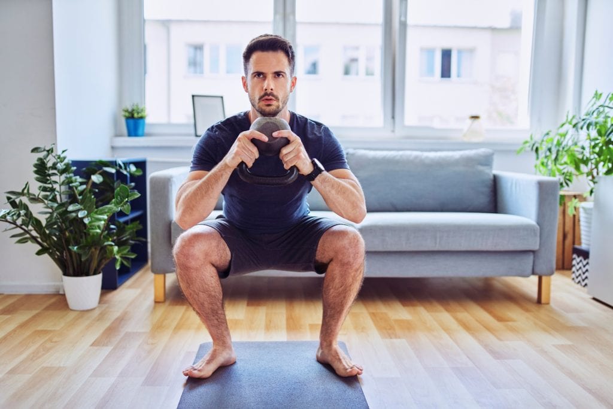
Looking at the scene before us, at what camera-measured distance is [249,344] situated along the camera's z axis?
2.11 metres

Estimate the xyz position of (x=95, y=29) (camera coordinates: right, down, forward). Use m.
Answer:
(-1.25, -1.04, 3.20)

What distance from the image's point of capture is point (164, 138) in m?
3.60

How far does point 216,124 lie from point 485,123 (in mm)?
2539

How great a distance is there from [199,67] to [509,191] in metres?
2.20

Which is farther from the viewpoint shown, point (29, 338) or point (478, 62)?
point (478, 62)

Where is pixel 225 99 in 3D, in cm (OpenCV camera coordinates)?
(-57, -74, 382)

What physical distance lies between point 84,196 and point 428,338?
1635mm

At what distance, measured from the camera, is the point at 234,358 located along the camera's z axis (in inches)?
75.5

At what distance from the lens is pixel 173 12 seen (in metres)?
3.72

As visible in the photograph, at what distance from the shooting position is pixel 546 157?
3.21m

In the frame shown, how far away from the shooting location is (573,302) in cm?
276

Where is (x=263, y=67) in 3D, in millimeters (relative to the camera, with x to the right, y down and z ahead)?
(-147, -464, 1843)

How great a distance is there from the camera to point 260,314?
8.29ft

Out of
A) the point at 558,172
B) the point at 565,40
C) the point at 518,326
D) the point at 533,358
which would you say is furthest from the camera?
the point at 565,40

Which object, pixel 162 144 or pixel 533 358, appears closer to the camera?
pixel 533 358

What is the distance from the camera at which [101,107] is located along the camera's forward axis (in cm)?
334

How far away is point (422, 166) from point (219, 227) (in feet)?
5.54

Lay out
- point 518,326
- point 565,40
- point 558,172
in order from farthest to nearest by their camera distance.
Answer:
point 565,40 → point 558,172 → point 518,326

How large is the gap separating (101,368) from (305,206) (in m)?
0.92

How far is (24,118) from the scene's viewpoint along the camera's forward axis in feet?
8.84

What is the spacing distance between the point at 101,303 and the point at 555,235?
2.27 m

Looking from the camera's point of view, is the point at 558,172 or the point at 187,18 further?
the point at 187,18
